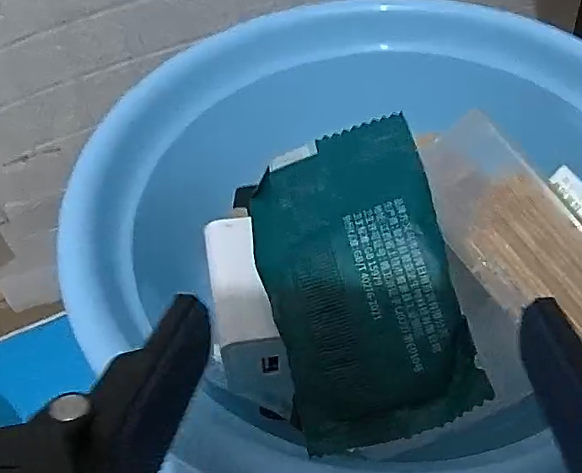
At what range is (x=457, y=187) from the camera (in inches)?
5.38

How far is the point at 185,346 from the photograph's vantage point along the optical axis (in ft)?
0.34

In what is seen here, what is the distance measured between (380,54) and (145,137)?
0.14 metres

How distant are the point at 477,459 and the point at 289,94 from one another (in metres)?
0.21

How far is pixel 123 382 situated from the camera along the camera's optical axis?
0.09 meters

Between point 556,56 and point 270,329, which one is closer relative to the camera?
point 270,329

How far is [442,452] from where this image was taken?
12.5 centimetres

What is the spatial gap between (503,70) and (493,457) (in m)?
0.20

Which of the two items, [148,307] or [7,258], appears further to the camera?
[7,258]

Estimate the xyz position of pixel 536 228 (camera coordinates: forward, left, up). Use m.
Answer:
(0.133, -0.068, 0.001)

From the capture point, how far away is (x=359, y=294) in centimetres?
13.0

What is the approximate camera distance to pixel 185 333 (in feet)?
0.35

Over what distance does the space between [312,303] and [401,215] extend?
32mm

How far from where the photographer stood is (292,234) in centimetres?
14.0

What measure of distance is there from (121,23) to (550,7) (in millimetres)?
697

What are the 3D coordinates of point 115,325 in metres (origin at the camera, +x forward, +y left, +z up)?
(0.148, 0.053, -0.027)

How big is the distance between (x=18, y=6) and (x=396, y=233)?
57.1 cm

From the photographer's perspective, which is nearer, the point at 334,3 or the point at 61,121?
the point at 334,3

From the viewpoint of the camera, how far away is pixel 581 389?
78 millimetres

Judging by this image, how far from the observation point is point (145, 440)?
8.4 cm

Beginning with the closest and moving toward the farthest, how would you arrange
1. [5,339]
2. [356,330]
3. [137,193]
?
[356,330] < [137,193] < [5,339]

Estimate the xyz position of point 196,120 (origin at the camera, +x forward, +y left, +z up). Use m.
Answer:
(0.246, 0.047, 0.055)

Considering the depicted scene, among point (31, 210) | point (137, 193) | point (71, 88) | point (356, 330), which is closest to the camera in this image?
point (356, 330)
